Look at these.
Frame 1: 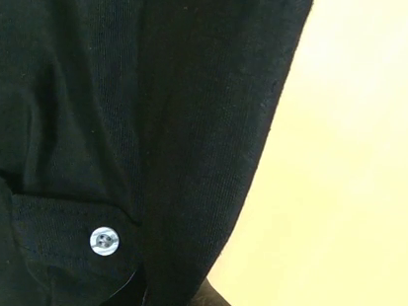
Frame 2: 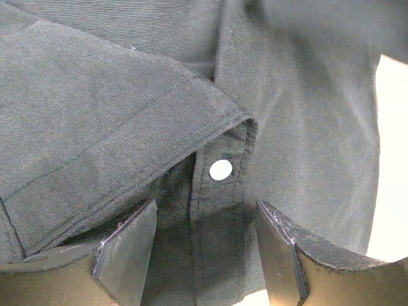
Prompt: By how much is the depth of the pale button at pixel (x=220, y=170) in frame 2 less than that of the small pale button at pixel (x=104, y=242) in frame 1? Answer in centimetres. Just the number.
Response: 5.5

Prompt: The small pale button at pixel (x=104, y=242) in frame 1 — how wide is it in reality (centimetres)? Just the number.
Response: 1.4

